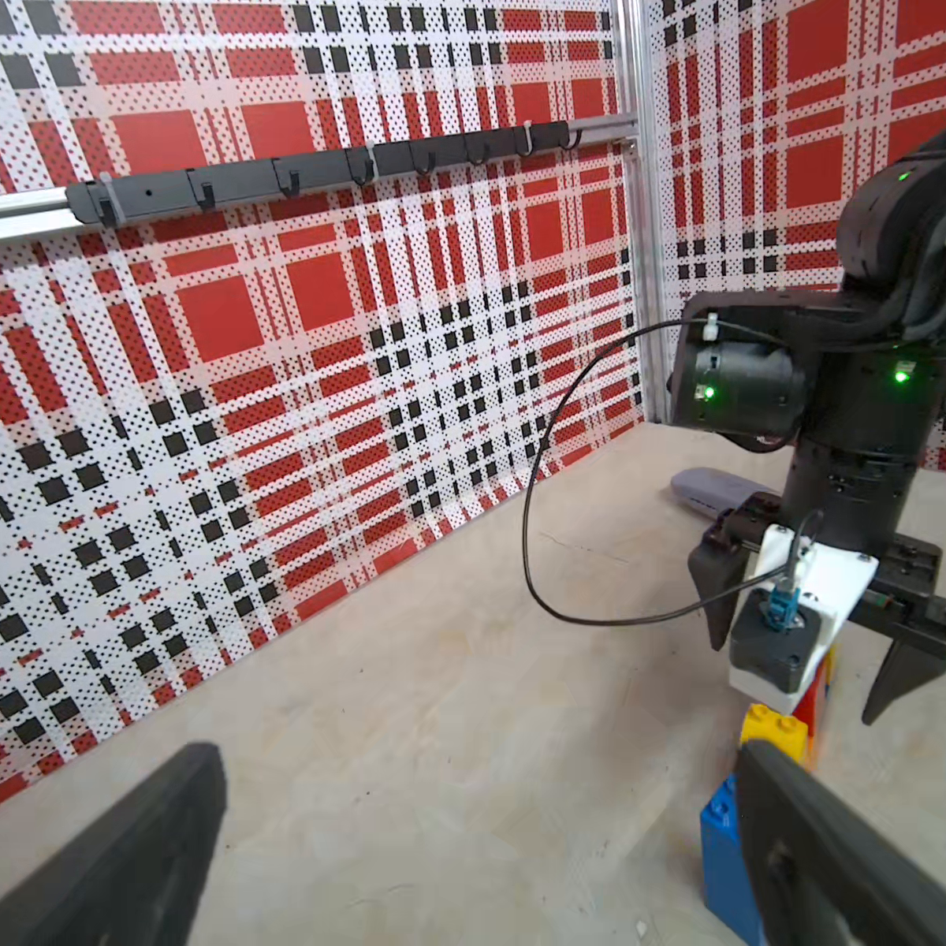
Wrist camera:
> Which side of the fingers is the tall blue lego brick on, and how far over? Roughly is fine. Write numbers in words.
Fourteen centimetres to the right.
> How far into the scene is the tall blue lego brick, counting from the camera? Roughly is fine. Write numbers in words.
Twenty-nine centimetres.
> Find the gripper-frame vertical offset from the pointing axis to the tall blue lego brick. Roughly is fine. Write numbers in words.
Twenty-three centimetres down.
